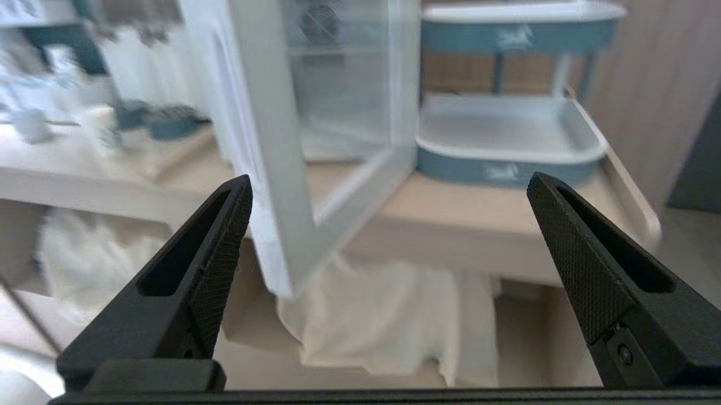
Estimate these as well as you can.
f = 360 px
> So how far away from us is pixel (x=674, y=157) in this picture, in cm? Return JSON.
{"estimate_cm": 108.6}
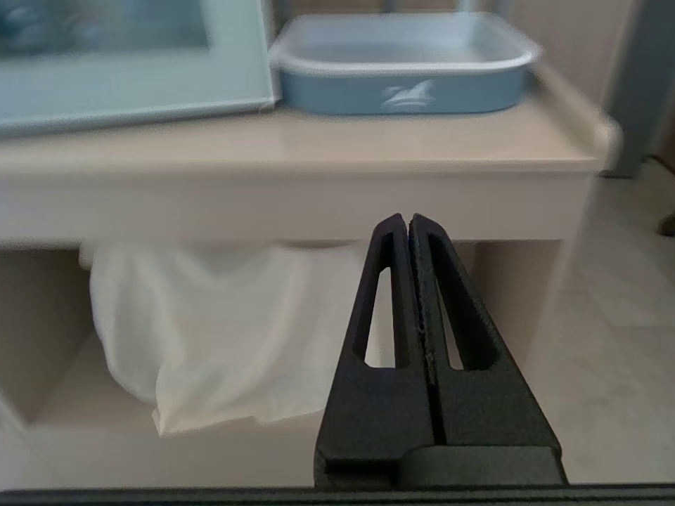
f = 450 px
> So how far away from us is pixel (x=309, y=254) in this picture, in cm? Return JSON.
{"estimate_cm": 66.0}
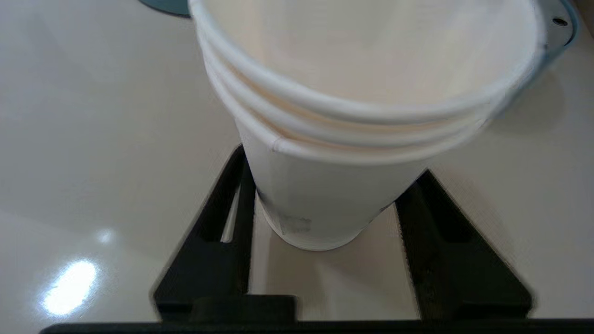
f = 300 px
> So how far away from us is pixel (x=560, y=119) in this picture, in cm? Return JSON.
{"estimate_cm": 20.2}
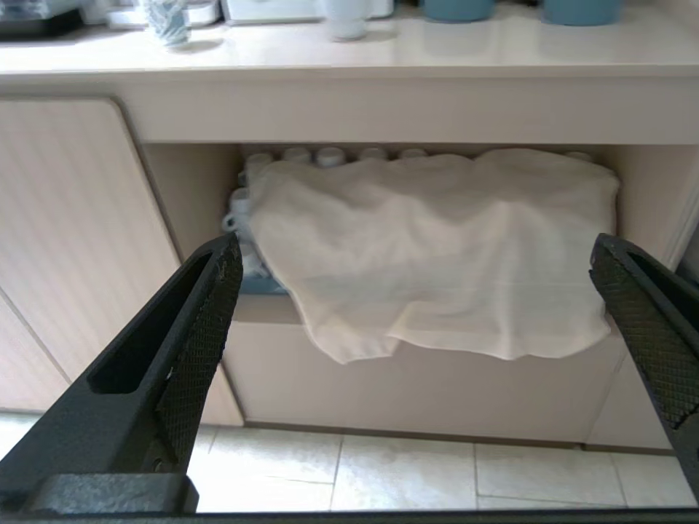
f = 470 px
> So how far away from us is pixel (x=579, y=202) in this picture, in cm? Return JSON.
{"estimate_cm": 84.2}
